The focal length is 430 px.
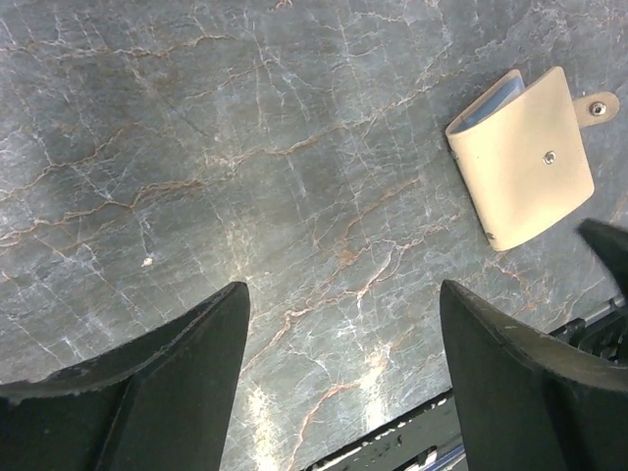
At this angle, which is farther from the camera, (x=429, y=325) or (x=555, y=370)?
(x=429, y=325)

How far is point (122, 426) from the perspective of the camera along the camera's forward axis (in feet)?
0.22

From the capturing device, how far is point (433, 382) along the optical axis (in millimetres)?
315

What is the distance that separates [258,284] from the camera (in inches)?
8.79

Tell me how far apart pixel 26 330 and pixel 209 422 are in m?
0.11

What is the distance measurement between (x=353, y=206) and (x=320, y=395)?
0.12 meters

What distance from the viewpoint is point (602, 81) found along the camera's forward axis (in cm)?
32.9

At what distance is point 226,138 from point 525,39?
0.711 feet

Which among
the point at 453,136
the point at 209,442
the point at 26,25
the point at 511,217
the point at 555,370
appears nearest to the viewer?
the point at 555,370

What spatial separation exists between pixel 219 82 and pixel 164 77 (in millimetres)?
23

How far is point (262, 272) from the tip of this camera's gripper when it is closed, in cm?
8.2

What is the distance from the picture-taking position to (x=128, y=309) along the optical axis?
0.640ft

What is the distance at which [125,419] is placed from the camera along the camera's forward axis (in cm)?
6.8

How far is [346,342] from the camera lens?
263 millimetres

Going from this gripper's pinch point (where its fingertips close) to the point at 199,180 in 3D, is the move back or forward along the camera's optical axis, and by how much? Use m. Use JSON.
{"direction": "forward", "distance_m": 0.047}

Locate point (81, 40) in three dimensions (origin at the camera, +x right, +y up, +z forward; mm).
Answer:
(-85, 72, 163)

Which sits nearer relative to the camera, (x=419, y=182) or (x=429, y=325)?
(x=419, y=182)

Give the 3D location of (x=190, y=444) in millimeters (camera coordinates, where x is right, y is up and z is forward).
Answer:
(-27, -46, 94)

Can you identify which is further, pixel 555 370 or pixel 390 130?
pixel 390 130

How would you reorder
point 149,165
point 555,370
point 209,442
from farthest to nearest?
point 149,165
point 209,442
point 555,370

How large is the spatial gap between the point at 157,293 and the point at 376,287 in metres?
0.13

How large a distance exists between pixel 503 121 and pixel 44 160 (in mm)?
231

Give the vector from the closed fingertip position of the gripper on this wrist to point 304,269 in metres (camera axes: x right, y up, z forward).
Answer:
(-0.015, 0.001, 0.086)

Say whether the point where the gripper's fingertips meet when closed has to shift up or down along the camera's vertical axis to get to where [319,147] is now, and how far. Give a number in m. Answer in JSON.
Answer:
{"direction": "up", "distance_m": 0.065}

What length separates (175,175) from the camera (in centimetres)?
19.0

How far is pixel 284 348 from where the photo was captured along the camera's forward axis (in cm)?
24.1

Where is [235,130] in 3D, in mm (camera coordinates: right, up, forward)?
(-35, 48, 198)
